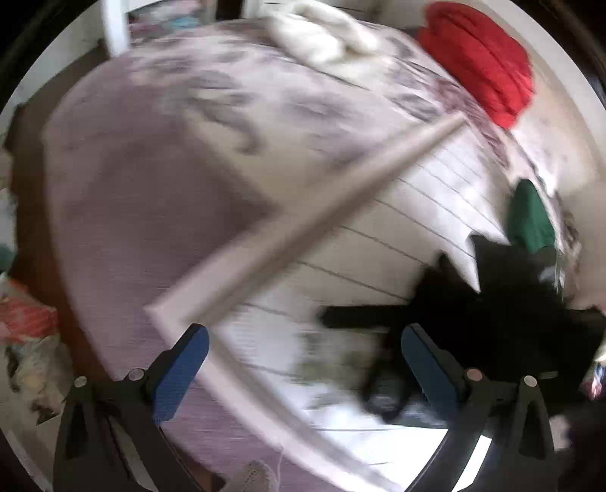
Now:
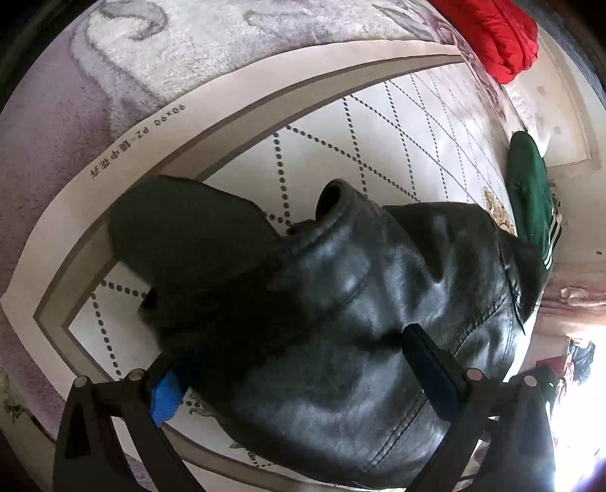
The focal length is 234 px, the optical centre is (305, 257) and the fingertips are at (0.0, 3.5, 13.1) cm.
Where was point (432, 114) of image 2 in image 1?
[432, 196]
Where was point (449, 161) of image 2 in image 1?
[444, 229]
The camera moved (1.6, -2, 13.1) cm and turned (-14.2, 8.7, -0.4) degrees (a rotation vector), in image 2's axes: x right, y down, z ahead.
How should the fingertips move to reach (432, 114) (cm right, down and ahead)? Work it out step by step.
Same point in image 1: (432, 196)
Lens distortion: too large to triangulate
Estimated depth: about 20.2 cm
Right of the camera: about 14.6 cm
Down from the camera: about -16.4 cm
From the fingertips = (right, down, depth) - fingertips = (14.6, -16.4, 20.2) - (0.0, 3.5, 13.1) = (14.6, -19.9, 7.1) cm
Between the fingers? no
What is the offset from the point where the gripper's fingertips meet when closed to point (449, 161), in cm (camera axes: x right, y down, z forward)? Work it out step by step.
Same point in image 1: (444, 229)
Lens distortion: noticeable, but triangulation still works here
With the camera's turn undone = (444, 229) rotated by (14.2, -8.7, 0.4) degrees = (406, 172)
Disparity in x = 406 - 449 = -43 px
Pixels from centre = 406 - 305 = 101 px
Depth = (focal length * move right - pixels from centre * move ahead) / disparity = (234 * 1.6 - 101 * 13.1) / (-43) = (374.4 - 1323.1) / (-43) = -948.7 / (-43) = 22.1 cm
Right of the camera: about 17.1 cm
Down from the camera: about -11.4 cm
From the fingertips = (right, down, depth) - fingertips = (17.1, -11.4, 22.1) - (0.0, 3.5, 13.1) = (17.1, -14.9, 9.0) cm
Between the fingers? no
